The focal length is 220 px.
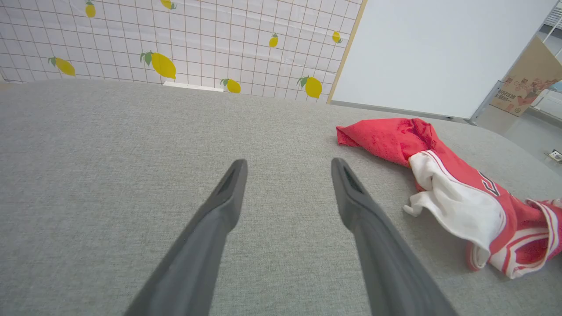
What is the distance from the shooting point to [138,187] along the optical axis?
0.18m

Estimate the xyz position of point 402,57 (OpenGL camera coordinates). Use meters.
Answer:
(0.586, 0.444, -1.007)

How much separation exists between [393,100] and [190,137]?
119.1cm

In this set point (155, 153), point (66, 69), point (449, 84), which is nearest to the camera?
point (155, 153)

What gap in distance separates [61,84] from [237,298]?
15.18 inches

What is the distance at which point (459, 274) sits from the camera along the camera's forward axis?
0.18 meters

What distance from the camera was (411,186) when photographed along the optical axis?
0.26 meters

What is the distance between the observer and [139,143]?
0.724ft

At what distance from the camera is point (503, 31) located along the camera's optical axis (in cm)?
98.3

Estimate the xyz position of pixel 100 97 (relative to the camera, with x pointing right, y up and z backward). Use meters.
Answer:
(-0.239, 0.072, -0.283)

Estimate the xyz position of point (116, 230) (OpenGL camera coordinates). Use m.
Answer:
(-0.117, -0.057, -0.152)

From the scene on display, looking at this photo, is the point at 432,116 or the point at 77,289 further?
the point at 432,116

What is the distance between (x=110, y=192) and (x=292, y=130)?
0.21 m

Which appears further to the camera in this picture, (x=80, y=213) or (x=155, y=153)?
(x=155, y=153)

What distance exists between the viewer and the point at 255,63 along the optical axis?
2.529ft

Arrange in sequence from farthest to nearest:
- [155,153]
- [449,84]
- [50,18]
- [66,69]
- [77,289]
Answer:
[449,84]
[66,69]
[50,18]
[155,153]
[77,289]

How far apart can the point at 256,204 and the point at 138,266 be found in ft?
0.31

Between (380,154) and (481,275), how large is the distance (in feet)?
0.49

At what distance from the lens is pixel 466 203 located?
189 millimetres

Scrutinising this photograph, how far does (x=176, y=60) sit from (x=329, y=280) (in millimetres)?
802

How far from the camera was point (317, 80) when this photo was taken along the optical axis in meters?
0.84

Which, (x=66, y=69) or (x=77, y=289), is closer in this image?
(x=77, y=289)

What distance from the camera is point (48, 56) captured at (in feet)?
2.17
